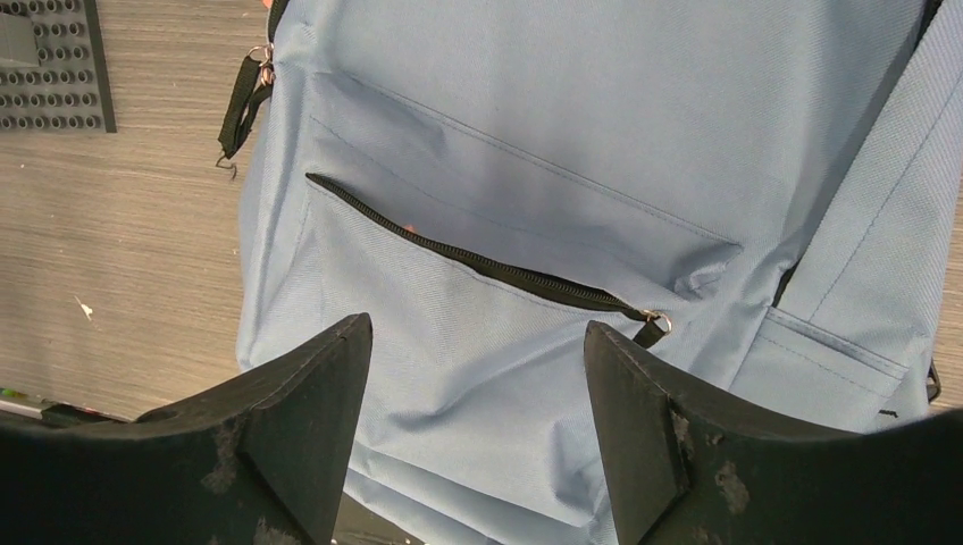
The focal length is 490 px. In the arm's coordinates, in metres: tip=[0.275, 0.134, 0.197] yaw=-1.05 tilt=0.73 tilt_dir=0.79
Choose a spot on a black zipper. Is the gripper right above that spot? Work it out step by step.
Black zipper: at (546, 286)
Going straight down, the gripper lands at: (513, 285)
Gap right in the picture ≈ 0.014 m
Gap up in the picture ≈ 0.000 m
Picture right, in the arm's axes = (cos(yaw), sin(yaw)) = (cos(-1.05), sin(-1.05)) = (0.498, -0.867)
Picture up, in the arm's axes = (-sin(yaw), cos(yaw)) = (0.867, 0.498)
Move = gap right × picture right + gap up × picture up = 0.014 × (0.498, -0.867) + 0.000 × (0.867, 0.498) = (0.007, -0.012) m
Target = tip + move = (0.275, 0.134) + (0.007, -0.012) = (0.282, 0.122) m
Distance to move = √(0.007² + (-0.012)²) = 0.014 m
Lined up (within 0.02 m)? 0.014 < 0.02, so yes
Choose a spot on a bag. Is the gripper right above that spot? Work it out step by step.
Bag: at (643, 167)
Going straight down, the gripper lands at: (513, 285)
Gap right in the picture ≈ 0.054 m
Gap up in the picture ≈ 0.052 m
Picture right, in the arm's axes = (cos(yaw), sin(yaw)) = (cos(-1.05), sin(-1.05)) = (0.498, -0.867)
Picture up, in the arm's axes = (-sin(yaw), cos(yaw)) = (0.867, 0.498)
Move = gap right × picture right + gap up × picture up = 0.054 × (0.498, -0.867) + 0.052 × (0.867, 0.498) = (0.072, -0.021) m
Target = tip + move = (0.275, 0.134) + (0.072, -0.021) = (0.347, 0.113) m
Distance to move = √(0.072² + (-0.021)²) = 0.075 m
Lined up (within 0.02 m)? 0.075 ≥ 0.02, so no
